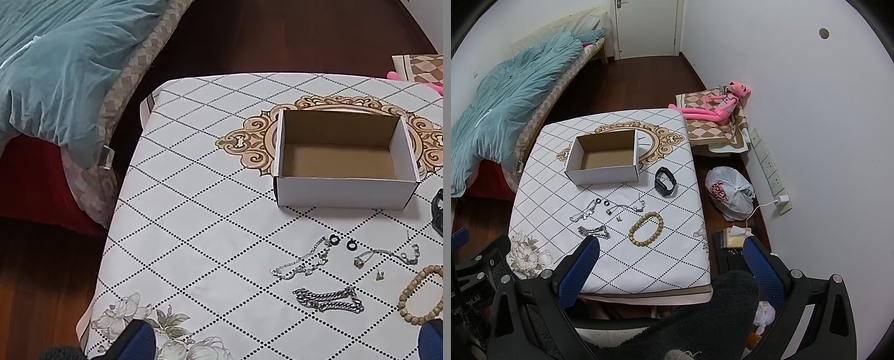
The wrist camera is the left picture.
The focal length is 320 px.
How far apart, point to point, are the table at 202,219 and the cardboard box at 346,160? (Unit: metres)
About 0.230 metres apart.
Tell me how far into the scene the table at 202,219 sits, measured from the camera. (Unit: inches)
Estimated at 17.3 inches.
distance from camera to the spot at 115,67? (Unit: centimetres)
66.8 centimetres.
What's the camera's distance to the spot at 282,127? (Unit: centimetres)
I'd estimate 41.8 centimetres.
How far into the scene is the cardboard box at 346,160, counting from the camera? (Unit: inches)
Close to 17.7 inches.
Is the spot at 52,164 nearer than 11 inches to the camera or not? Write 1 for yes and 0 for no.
0
